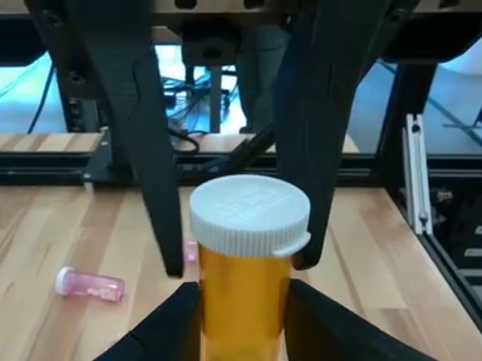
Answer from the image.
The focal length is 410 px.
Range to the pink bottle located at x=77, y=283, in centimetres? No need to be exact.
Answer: 40 cm
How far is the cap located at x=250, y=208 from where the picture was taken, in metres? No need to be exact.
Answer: 0.09 m
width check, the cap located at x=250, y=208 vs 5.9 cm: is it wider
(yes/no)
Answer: No
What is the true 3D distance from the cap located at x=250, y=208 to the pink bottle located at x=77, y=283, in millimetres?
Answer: 341 mm
